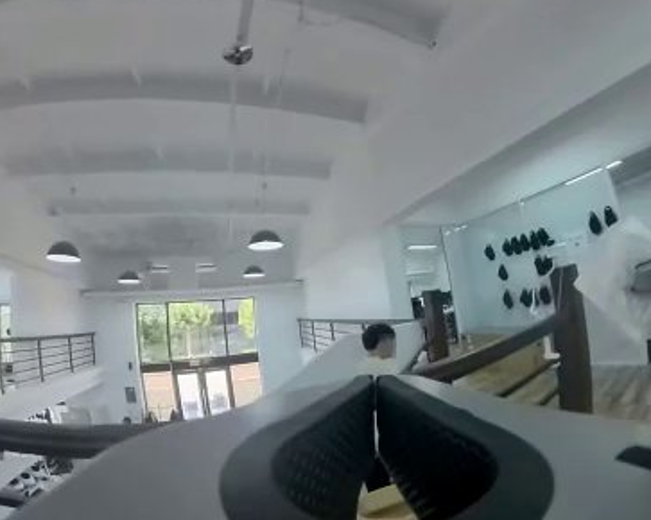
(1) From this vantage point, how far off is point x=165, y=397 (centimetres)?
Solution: 643.5cm.
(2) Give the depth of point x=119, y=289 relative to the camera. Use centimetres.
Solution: 609.7cm.
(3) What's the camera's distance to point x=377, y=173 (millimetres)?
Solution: 3103mm.
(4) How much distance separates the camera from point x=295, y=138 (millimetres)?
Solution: 3786mm.
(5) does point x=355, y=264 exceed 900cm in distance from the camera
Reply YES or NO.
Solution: NO.
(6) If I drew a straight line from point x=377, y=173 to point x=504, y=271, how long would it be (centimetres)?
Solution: 232.0cm.
